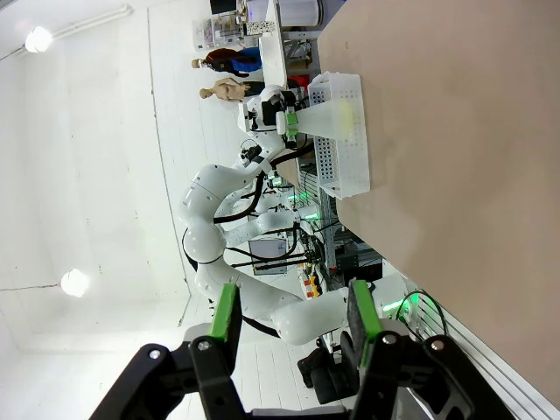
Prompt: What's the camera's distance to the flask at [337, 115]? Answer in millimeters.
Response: 663 mm

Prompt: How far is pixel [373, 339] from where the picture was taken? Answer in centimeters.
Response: 10.2 cm

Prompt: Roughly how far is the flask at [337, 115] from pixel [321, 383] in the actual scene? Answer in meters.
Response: 2.504 m

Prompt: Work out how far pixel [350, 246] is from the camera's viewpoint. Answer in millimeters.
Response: 2199 mm

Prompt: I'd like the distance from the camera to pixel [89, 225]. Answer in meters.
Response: 4.091 m

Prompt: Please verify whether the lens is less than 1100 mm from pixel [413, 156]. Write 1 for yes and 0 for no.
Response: 1

